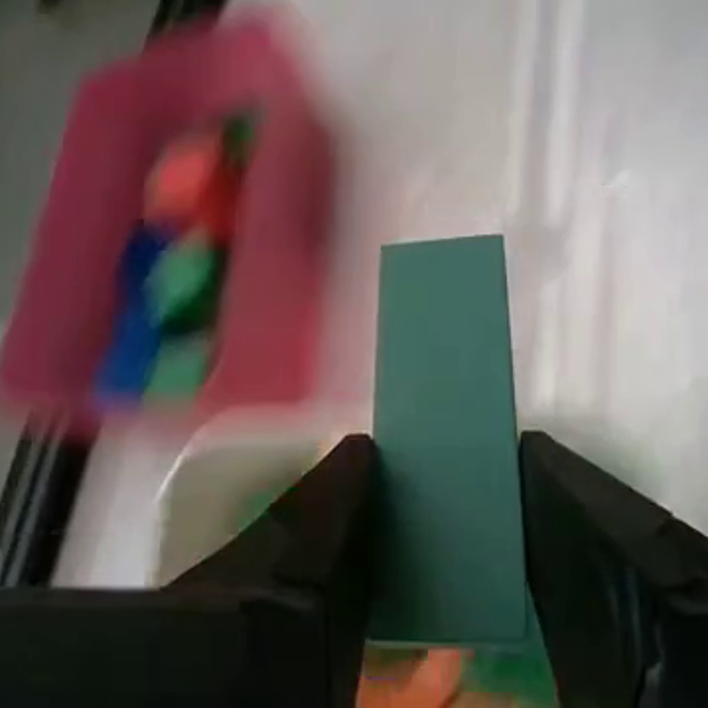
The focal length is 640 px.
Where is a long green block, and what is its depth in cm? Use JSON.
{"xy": [450, 580], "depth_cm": 9.0}
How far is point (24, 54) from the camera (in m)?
2.372
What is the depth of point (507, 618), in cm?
8.7
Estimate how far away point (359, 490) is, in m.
0.084
